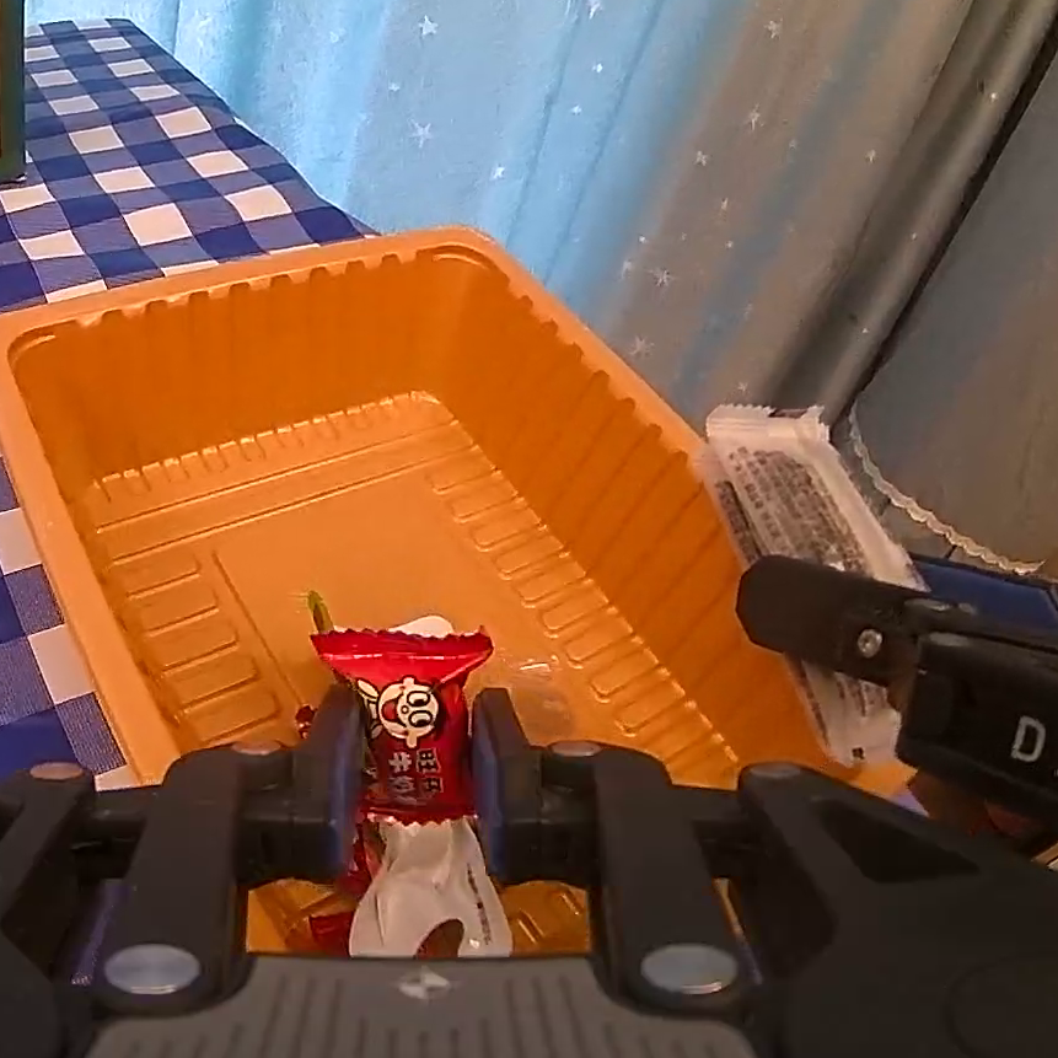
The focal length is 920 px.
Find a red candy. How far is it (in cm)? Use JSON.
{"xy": [408, 680], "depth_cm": 14.7}
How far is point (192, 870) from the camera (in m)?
0.073
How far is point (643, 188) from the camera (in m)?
1.074
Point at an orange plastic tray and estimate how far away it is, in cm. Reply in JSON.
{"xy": [381, 424], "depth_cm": 37.7}
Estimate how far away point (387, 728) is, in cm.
14.4
